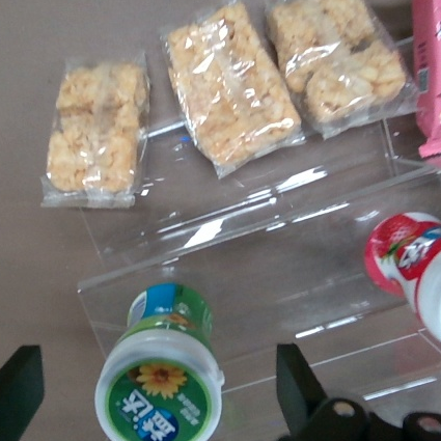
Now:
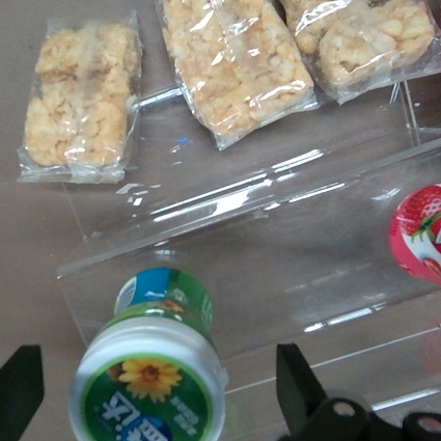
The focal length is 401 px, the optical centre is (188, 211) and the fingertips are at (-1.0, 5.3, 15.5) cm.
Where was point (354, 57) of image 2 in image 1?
[336, 99]
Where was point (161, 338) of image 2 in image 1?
[168, 347]
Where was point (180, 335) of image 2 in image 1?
[184, 344]
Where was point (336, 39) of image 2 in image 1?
[321, 83]
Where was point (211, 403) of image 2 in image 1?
[209, 399]
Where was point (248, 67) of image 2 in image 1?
[244, 106]
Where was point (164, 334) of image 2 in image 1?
[171, 344]
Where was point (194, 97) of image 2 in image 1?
[196, 130]
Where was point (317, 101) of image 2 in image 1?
[304, 135]
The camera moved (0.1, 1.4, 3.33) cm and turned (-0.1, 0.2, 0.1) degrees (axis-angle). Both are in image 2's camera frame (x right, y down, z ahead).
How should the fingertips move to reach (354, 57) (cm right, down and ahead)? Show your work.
Same point in image 1: (336, 99)
Lens distortion: small
Corrected for the turn = (336, 99) rotated by (0.1, -0.2, -0.1) degrees = (334, 98)
Shift in y = 98 - 57 = 41 px
Pixels from centre = 98 - 211 = -113 px
Depth = (focal length * move down - pixels from centre * move ahead) / shift = (401 * 1.4 - (-113) * 3.33) / 41 = (561.4 - (-376.29)) / 41 = 937.69 / 41 = 22.9 cm
Right of the camera ≈ 9.6 cm
Down from the camera ≈ -8.9 cm
From the fingertips = (right, down, depth) - fingertips = (9.6, -8.9, 22.9) - (-1.0, 5.3, 15.5) = (10.6, -14.2, 7.4) cm
Would closing now pinch that exact spot? no
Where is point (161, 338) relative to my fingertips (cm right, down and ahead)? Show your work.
Same point in image 1: (168, 347)
Lens distortion: small
Corrected for the turn = (168, 347) rotated by (0.1, -0.2, -0.1) degrees = (167, 346)
Shift in y = 346 - 338 = 8 px, too small to triangulate
Depth by eye ≈ 13.6 cm
Right of the camera = (x - centre x) * depth / focal length = (161 - 188) * 13.6 / 401 = -0.9 cm
Down from the camera = (y - centre y) * depth / focal length = (338 - 211) * 13.6 / 401 = 4.3 cm
From the fingertips = (right, down, depth) - fingertips = (-0.9, 4.3, 13.6) - (-1.0, 5.3, 15.5) = (0.1, -1.0, -1.9) cm
Would closing now pinch that exact spot? maybe
